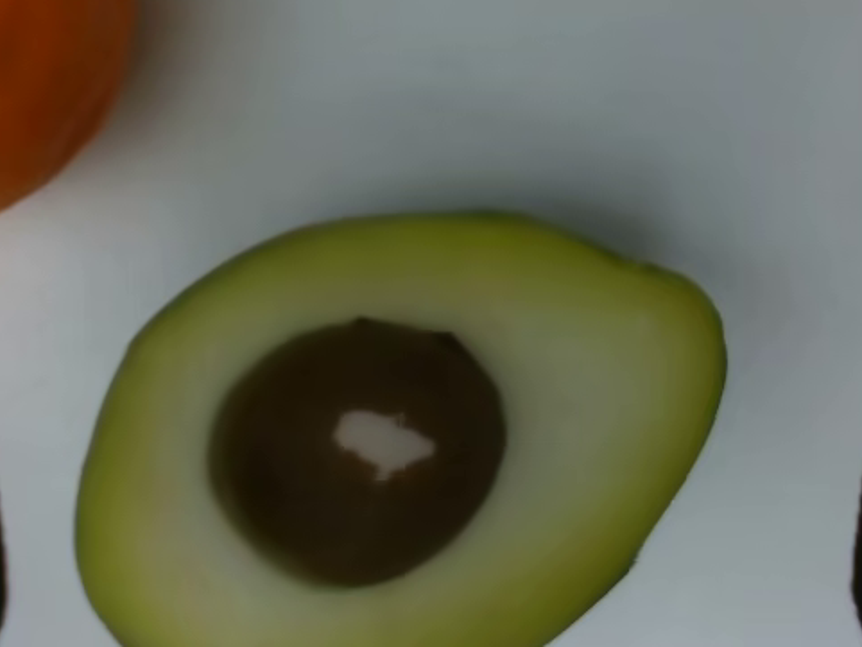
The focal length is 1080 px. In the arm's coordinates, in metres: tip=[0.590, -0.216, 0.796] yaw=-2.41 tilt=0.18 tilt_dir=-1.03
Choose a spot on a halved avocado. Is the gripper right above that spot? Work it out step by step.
Halved avocado: pixel (404, 434)
Where the gripper would land: (429, 425)
Error right in the image ≈ -0.003 m
Error up in the image ≈ -0.002 m
Image right, in the arm's axes = (cos(yaw), sin(yaw)) = (cos(-2.41), sin(-2.41)) = (-0.744, -0.668)
Image up, in the arm's axes = (-sin(yaw), cos(yaw)) = (0.668, -0.744)
Move = error right × image right + error up × image up = -0.003 × (-0.744, -0.668) + (-0.002) × (0.668, -0.744) = (0.001, 0.003) m
Goal = tip + move = (0.590, -0.216) + (0.001, 0.003) = (0.591, -0.213) m
Distance to move = √(0.001² + 0.003²) = 0.003 m
Lined up (within 0.02 m)? 0.003 < 0.02, so yes
